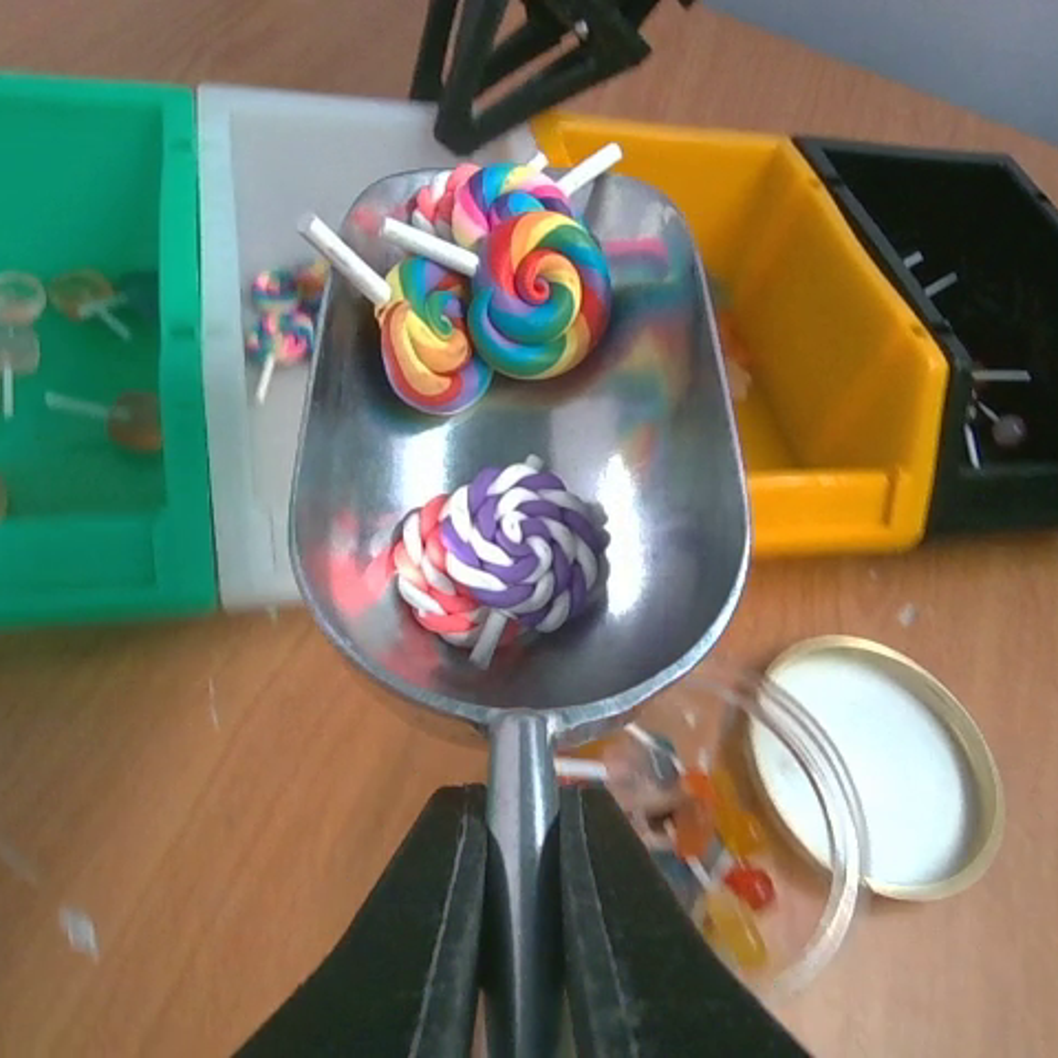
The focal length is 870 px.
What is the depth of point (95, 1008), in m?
0.205
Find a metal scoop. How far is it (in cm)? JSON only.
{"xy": [638, 430], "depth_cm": 14.3}
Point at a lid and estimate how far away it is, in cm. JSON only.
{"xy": [920, 765], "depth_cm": 29.0}
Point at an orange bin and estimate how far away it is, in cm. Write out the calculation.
Position in the image: (847, 373)
Opposite edges: (675, 127), (899, 550)
Apparent size = sqrt((899 - 675)**2 + (550 - 127)**2) = 479 px
Actual size ~ 19.0 cm
Depth = focal length * actual size / apparent size = 870 * 19.0 / 479 = 34.5 cm
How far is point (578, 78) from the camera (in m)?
0.305
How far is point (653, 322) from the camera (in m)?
0.145
